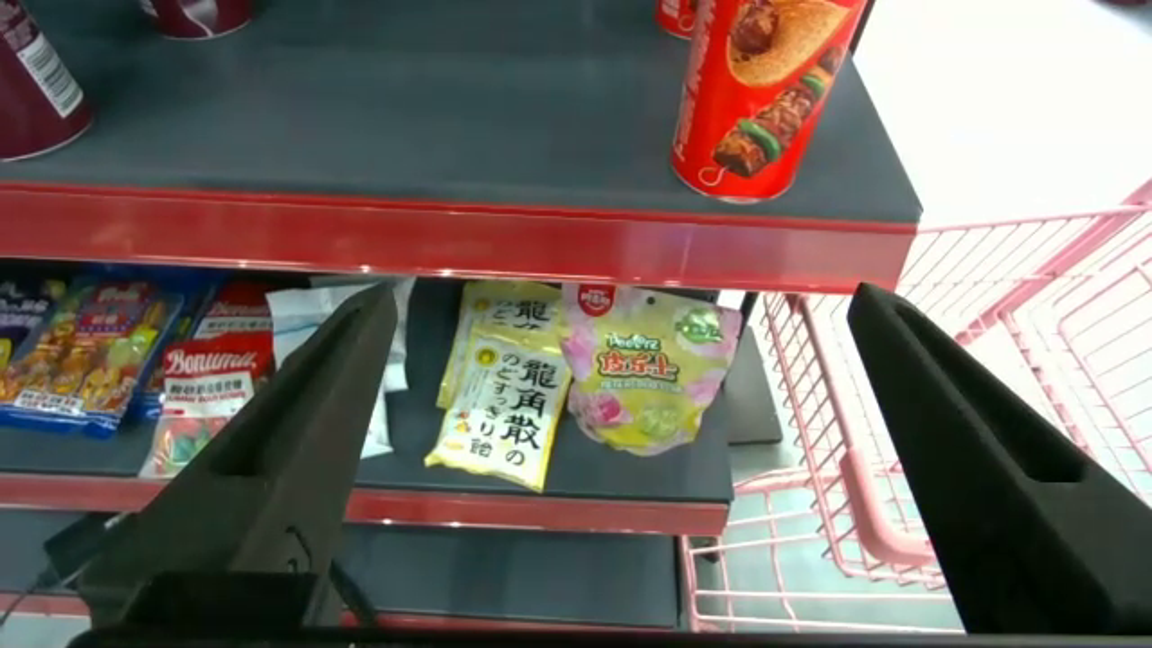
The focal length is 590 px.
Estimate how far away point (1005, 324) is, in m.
0.71
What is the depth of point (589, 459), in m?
0.65
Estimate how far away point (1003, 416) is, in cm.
8.9
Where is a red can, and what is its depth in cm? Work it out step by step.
Position in the image: (756, 90)
Edges: (689, 83), (824, 105)
Size in the image = √((824 - 689)² + (105 - 83)²) = 137 px
Real size ≈ 6.0 cm
Depth = focal length · real size / size in the image = 590 · 6.0 / 137 = 25.8 cm
